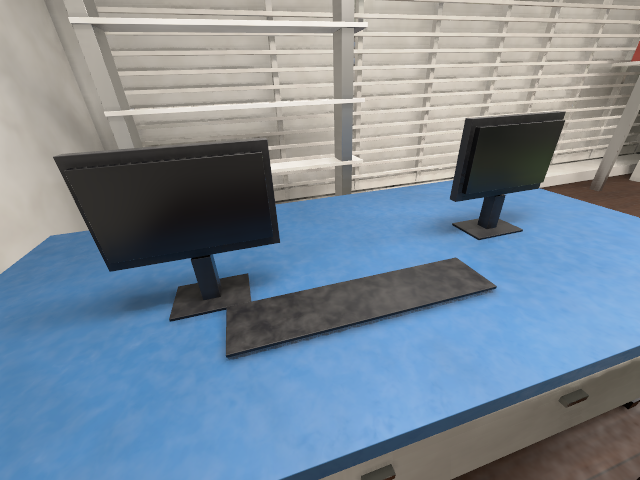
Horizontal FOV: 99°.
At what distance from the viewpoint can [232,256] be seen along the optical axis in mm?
1222

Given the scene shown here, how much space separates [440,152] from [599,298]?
12.384ft

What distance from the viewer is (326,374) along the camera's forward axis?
0.690 metres

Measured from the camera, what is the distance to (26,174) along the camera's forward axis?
186.3cm

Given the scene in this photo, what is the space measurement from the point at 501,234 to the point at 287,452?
1266mm

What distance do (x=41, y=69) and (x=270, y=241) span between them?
2812 millimetres

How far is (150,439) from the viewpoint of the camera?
22.60 inches

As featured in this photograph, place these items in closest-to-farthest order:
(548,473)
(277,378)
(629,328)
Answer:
(277,378) → (629,328) → (548,473)

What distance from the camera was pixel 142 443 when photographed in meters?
0.568

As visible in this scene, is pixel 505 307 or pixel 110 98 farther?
pixel 110 98

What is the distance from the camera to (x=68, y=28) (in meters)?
2.506

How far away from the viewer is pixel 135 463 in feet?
1.762

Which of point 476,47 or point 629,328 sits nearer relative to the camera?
point 629,328

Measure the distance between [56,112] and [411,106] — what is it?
3.856 meters

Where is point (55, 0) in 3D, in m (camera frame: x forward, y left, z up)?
(2.408, 2.345, 2.123)

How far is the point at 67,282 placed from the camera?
109.5cm

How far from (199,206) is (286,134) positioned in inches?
115.97

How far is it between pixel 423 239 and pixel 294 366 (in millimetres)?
868

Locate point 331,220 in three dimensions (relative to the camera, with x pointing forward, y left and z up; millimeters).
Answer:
(1524, -64, 109)

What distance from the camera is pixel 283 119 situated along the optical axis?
3.153 metres

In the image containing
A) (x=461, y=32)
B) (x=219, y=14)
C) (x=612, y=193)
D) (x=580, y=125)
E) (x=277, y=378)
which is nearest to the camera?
(x=277, y=378)

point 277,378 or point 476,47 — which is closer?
point 277,378

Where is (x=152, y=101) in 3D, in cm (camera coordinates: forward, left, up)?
(292.0, 180.1, 148.9)
